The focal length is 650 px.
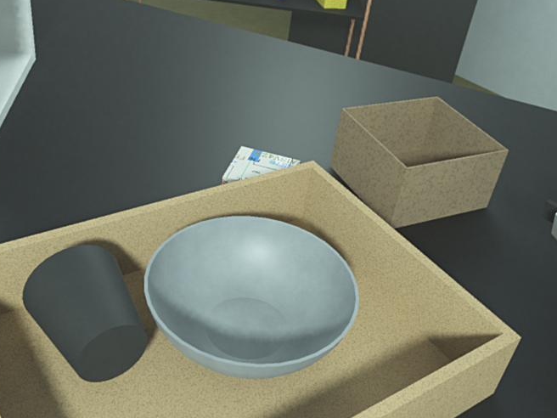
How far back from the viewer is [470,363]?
0.524 meters

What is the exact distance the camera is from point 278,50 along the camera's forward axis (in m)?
1.172

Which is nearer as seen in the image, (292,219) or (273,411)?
(273,411)

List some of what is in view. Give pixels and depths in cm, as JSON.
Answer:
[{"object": "bowl", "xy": [250, 296], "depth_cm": 65.0}, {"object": "cup", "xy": [87, 312], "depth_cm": 51.3}, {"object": "bin", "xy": [416, 145], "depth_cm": 93.1}]

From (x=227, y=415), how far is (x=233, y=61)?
2.321 feet

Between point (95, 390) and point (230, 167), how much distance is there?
1.097ft

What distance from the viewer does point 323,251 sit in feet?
2.102

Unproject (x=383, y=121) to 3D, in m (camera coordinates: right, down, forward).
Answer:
(0.141, -0.117, 0.873)

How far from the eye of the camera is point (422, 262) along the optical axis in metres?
0.619

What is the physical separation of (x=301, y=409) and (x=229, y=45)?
2.526 feet

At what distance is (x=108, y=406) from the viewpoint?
1.752 feet

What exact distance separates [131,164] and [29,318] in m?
0.276

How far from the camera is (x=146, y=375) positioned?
563 mm

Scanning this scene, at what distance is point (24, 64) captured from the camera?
966 mm

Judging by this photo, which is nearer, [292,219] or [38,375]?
[38,375]

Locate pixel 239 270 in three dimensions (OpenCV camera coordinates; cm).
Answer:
(-4.0, 6.2, 66.1)

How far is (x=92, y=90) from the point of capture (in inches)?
37.89
